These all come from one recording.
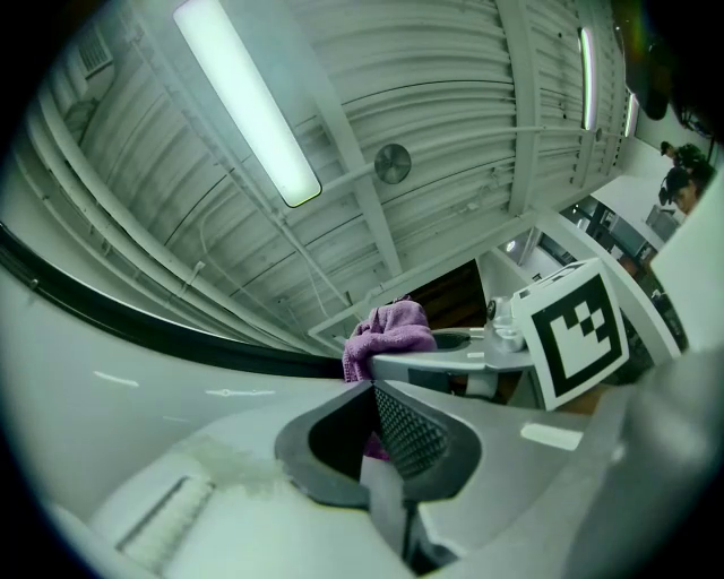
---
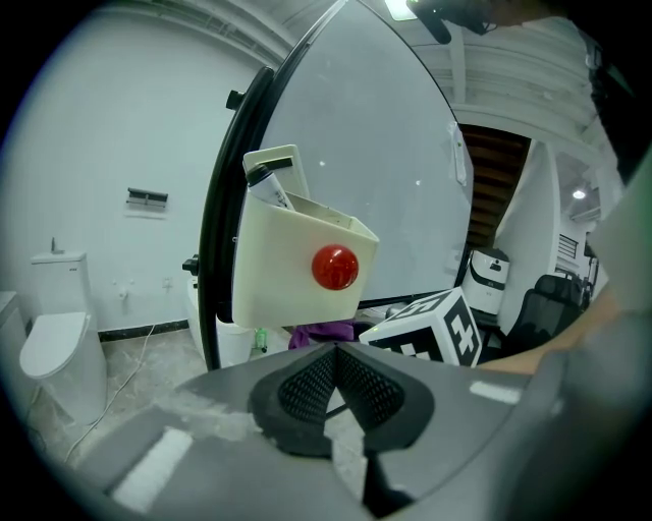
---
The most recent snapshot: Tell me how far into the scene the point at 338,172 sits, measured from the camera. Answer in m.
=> 0.219 m
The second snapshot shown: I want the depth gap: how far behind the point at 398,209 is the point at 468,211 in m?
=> 0.422 m
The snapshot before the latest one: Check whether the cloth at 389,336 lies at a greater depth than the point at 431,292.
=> no
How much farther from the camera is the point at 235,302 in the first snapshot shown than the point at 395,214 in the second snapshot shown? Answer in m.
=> 0.718 m
